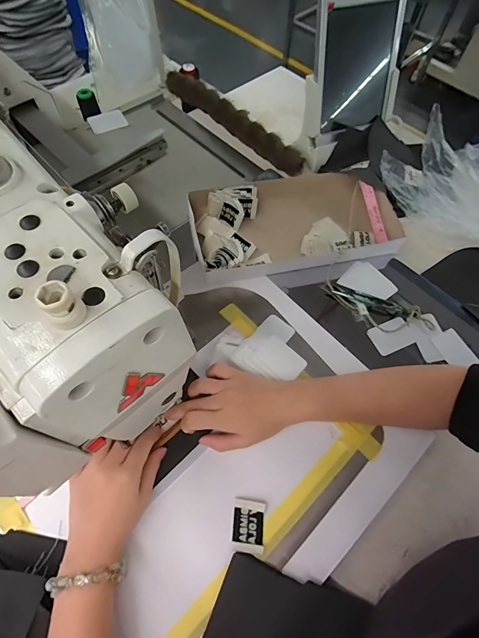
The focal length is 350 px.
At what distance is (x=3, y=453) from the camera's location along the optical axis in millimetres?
179

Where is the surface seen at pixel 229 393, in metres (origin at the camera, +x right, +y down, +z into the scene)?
(-0.011, 0.084, 0.394)

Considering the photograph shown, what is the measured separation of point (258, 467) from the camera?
1.330 feet

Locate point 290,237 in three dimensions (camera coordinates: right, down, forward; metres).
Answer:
(0.081, -0.130, 0.555)

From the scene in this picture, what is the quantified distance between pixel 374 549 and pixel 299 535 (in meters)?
0.09

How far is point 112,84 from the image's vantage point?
826 millimetres

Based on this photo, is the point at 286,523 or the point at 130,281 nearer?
the point at 130,281

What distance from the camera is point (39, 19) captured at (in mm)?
1170

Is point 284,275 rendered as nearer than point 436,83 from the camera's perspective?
Yes

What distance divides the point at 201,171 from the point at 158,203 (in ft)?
0.61

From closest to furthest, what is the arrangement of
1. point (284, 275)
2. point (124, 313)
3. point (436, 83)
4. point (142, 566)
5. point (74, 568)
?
point (124, 313) → point (74, 568) → point (142, 566) → point (284, 275) → point (436, 83)

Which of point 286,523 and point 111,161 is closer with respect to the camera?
point 286,523

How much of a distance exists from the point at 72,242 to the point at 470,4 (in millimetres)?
2446

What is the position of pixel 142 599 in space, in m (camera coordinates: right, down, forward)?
(-0.096, 0.276, 0.342)

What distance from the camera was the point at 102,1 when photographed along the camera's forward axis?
2.337 feet

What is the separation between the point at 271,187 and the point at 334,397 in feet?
1.18

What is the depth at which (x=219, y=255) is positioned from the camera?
491 millimetres

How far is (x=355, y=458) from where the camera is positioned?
0.41 meters

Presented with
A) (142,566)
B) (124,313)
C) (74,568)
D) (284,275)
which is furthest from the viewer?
(284,275)

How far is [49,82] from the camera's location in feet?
4.31

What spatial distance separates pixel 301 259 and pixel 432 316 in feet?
0.68

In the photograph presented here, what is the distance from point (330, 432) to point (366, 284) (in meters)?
0.23

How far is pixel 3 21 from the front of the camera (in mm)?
1154
